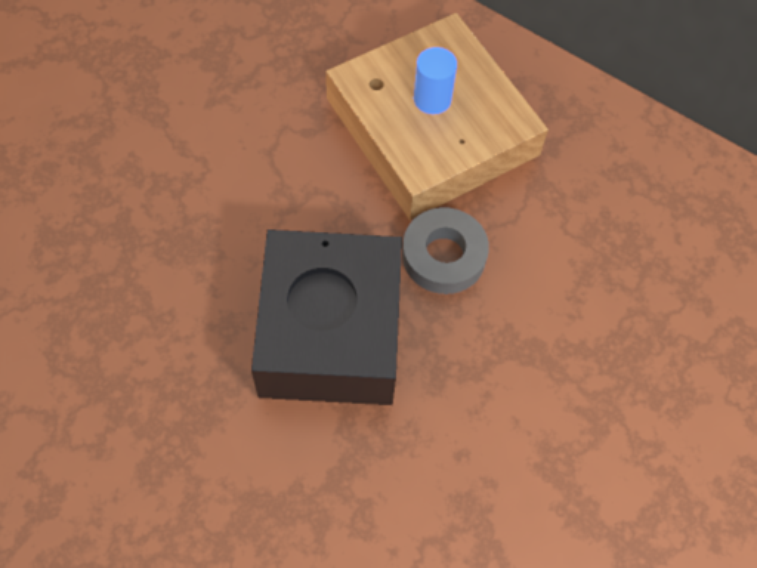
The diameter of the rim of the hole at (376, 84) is 1.2 cm.
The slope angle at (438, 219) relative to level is 1°.
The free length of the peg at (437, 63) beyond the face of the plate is 4.6 cm.
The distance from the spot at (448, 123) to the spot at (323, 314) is 20.2 cm.
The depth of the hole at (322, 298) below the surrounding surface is 0.9 cm.
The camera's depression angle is 64°.
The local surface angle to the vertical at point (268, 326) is 90°.
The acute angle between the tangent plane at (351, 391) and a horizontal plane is 90°.
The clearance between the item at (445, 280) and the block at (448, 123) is 0.8 cm.
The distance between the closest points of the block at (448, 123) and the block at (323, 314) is 4.8 cm.
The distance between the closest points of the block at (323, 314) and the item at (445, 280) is 0.6 cm.
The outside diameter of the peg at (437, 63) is 3.1 cm.
